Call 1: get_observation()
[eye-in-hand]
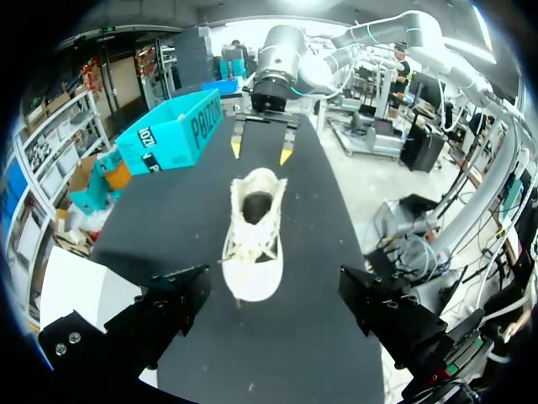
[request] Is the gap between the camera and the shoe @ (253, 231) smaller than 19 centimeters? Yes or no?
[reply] no
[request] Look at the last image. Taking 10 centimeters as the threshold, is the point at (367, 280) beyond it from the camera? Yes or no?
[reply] no
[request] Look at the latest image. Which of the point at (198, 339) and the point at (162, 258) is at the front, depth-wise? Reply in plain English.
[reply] Going with the point at (198, 339).
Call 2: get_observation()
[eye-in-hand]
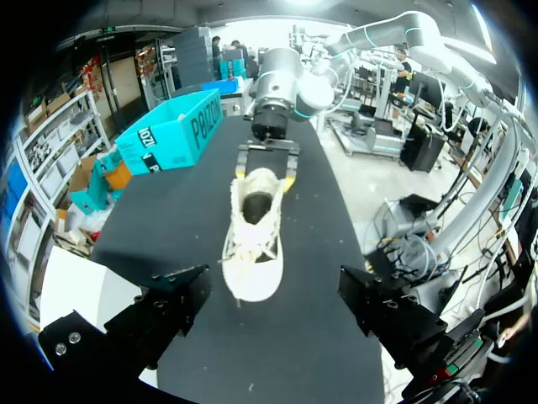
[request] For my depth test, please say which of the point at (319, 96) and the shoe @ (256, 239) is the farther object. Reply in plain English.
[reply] It's the point at (319, 96).
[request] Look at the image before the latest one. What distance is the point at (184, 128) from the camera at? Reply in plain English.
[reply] 40.3 centimeters, roughly.
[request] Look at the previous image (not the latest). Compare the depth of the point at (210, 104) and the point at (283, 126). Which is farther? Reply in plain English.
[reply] It's the point at (283, 126).
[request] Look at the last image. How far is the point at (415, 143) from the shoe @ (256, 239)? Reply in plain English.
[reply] Just about 222.5 centimeters.
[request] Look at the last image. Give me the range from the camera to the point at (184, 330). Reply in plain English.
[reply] It's about 6.2 centimeters away.
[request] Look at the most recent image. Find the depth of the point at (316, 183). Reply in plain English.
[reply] Depth: 43.3 centimeters.
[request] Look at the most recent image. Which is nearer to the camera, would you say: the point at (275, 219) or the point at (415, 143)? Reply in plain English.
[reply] The point at (275, 219) is closer.
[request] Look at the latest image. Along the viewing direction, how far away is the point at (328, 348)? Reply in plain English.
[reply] Roughly 19.6 centimeters from the viewpoint.
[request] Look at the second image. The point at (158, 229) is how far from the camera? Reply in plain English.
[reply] It's roughly 33.7 centimeters from the lens.
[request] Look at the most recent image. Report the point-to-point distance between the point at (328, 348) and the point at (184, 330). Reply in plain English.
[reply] Approximately 24.1 centimeters.
